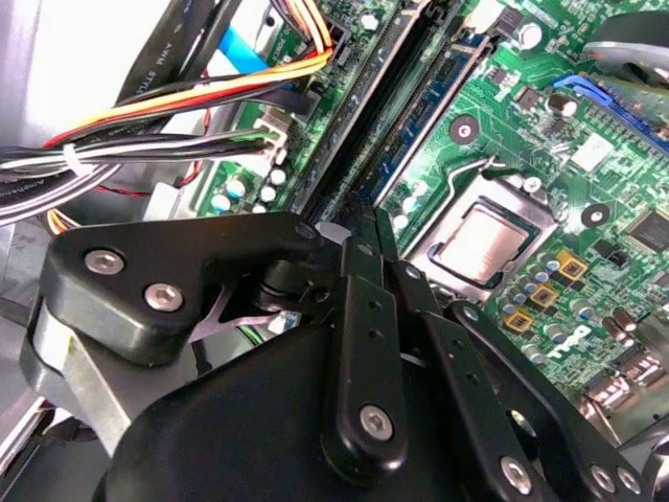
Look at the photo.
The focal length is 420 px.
I'd like to know which is nearer the camera: the point at 228,309 or the point at 38,363. Tell me briefly. Answer: It looks like the point at 38,363 is nearer.
What's the camera depth reading for the point at 163,337? Tell me briefly. Answer: The point at 163,337 sits about 7.0 cm away.
Straight-line distance, the point at 32,337 to the point at 302,424? Tell me briefly. Answer: Just about 5.8 cm.
Could you estimate how far the point at 32,337 is from the camera? Tell me briefly. Answer: About 8.2 cm from the camera.
In this image, is the point at 302,424 over 9 cm away from the camera? Answer yes or no. Answer: No
